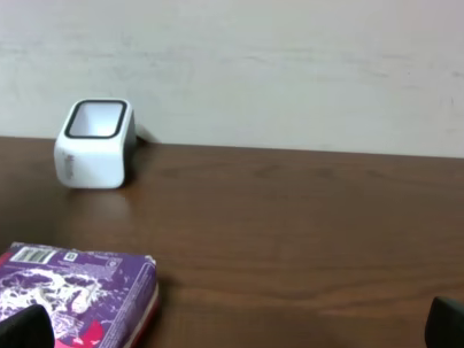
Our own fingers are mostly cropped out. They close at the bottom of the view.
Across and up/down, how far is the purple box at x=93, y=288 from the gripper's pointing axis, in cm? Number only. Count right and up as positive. (-9.5, -8.8)
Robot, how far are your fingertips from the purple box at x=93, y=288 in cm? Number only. 18.5
